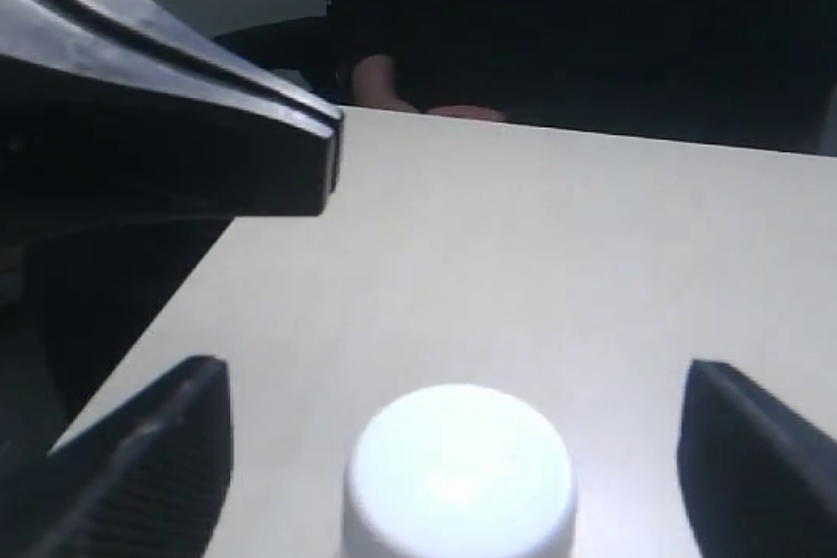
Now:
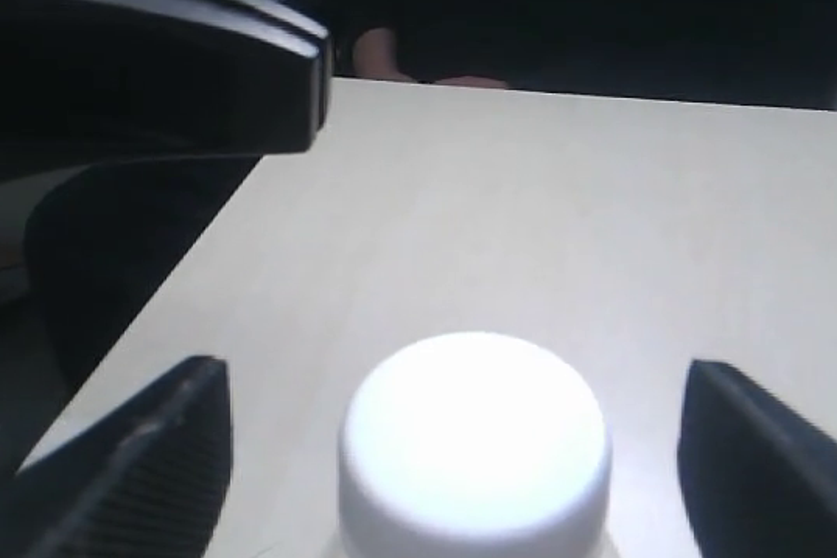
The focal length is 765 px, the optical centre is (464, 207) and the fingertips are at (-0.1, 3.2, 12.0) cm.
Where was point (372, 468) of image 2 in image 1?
[375, 506]
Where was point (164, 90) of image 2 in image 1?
[196, 164]
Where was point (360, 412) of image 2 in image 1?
[364, 457]
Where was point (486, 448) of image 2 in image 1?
[472, 490]
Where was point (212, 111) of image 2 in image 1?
[237, 181]
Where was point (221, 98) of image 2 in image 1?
[246, 171]
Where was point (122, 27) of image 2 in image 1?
[164, 110]
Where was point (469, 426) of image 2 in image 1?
[458, 470]
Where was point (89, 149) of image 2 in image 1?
[117, 208]
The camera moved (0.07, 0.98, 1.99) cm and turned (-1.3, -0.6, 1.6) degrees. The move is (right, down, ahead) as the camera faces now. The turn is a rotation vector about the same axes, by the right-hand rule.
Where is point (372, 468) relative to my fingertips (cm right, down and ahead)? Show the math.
Match in image 1: (375, 506)
Lens distortion: small
Corrected for the turn = (375, 506) rotated by (1.3, 0.6, -1.6) degrees = (392, 488)
Parallax in x = 392 − 372 = 20 px
Pixels from centre = 392 − 464 = -72 px
Depth = (focal length × move right − pixels from centre × move ahead) / parallax = (765 × 0.07 − (-72) × 1.99) / 20 = (53.55 − (-143.28)) / 20 = 196.83 / 20 = 9.8 cm
Right of the camera = (x − centre x) × depth / focal length = (372 − 464) × 9.8 / 765 = -1.2 cm
Down from the camera = (y − centre y) × depth / focal length = (468 − 207) × 9.8 / 765 = 3.3 cm
From the fingertips = (right, down, depth) − fingertips = (-1.2, 3.3, 9.8) − (-0.1, 3.2, 12.0) = (-1.1, 0.1, -2.2) cm
Would closing now pinch that exact spot? yes
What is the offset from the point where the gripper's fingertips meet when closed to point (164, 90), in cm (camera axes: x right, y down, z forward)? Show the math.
Match in image 1: (196, 164)
Lens distortion: small
Corrected for the turn = (196, 164) rotated by (1.3, 0.6, -1.6) degrees = (203, 154)
Parallax in y = 154 − 90 = 64 px
Pixels from centre = 154 − 207 = -53 px
Depth = (focal length × move down − pixels from centre × move ahead) / parallax = (765 × 0.98 − (-53) × 1.99) / 64 = (749.7 − (-105.47)) / 64 = 855.17 / 64 = 13.4 cm
Right of the camera = (x − centre x) × depth / focal length = (164 − 464) × 13.4 / 765 = -5.3 cm
Down from the camera = (y − centre y) × depth / focal length = (90 − 207) × 13.4 / 765 = -2.0 cm
From the fingertips = (right, down, depth) − fingertips = (-5.3, -2.0, 13.4) − (-0.1, 3.2, 12.0) = (-5.2, -5.2, 1.4) cm
Would closing now pinch that exact spot? no
